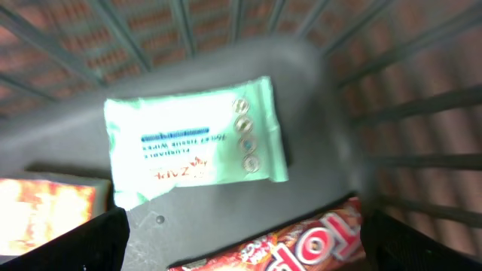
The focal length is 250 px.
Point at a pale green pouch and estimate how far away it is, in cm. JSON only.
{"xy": [194, 139], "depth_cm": 18.3}
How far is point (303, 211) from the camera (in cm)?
20.9
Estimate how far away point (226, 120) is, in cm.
18.9
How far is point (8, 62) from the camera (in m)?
0.124
